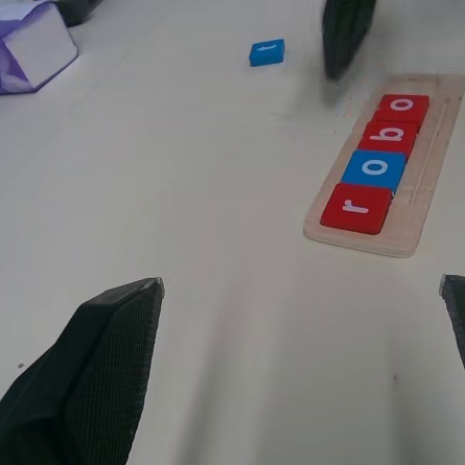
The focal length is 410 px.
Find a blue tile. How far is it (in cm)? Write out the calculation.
Pixel: (378, 169)
Edges: (349, 163), (401, 174)
Span in the image = √((401 - 349)² + (174 - 163)²) = 53 px
True span ≈ 3.0 cm
Distance = focal length × true span / span in the image = 410 × 3.0 / 53 = 23.2 cm
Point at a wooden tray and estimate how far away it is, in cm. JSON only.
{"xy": [397, 240], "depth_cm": 19.4}
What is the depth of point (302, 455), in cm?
14.4
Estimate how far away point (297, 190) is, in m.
0.23
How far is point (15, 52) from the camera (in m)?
0.38
